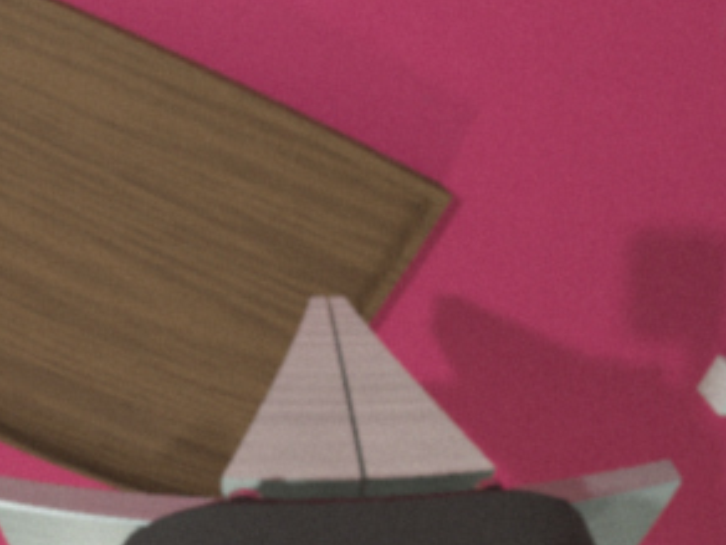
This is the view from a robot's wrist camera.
<question>In this photo, does pixel (118, 65) lie less than 0.098m from the point the shot was taken from? Reply YES or NO.</question>
<answer>NO</answer>
<question>In this photo, does pixel (242, 255) lie less than 0.48m from the point the shot was taken from? Reply YES or NO.</question>
<answer>YES</answer>
<question>In this photo, does the tray at (75, 222) lie less than 0.4m from the point the shot was taken from? Reply YES or NO.</question>
<answer>YES</answer>
<question>In this photo, does pixel (712, 332) lie less than 0.6m from the point the shot was taken from? Reply YES or NO.</question>
<answer>YES</answer>
<question>In this photo, does pixel (202, 240) lie less than 0.4m from the point the shot was taken from? Reply YES or NO.</question>
<answer>YES</answer>
<question>In this photo, does pixel (620, 158) lie less than 0.49m from the point the shot was taken from? Reply YES or NO.</question>
<answer>YES</answer>
